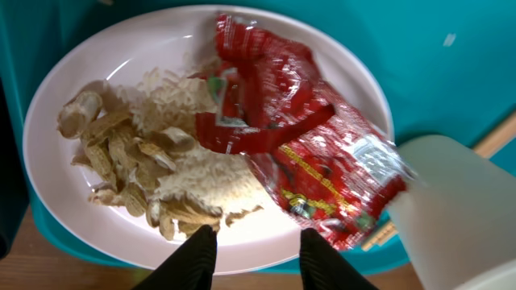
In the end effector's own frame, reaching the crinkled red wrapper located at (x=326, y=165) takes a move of 3.2 cm to the right, 1.1 cm up and 3.3 cm forward.
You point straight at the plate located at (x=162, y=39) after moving 3.8 cm to the left and 6.4 cm up.
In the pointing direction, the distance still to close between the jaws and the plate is 4.1 cm.
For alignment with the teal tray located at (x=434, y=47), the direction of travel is right.
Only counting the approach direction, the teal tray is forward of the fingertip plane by 6.8 cm.
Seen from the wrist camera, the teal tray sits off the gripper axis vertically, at 5.9 cm up.
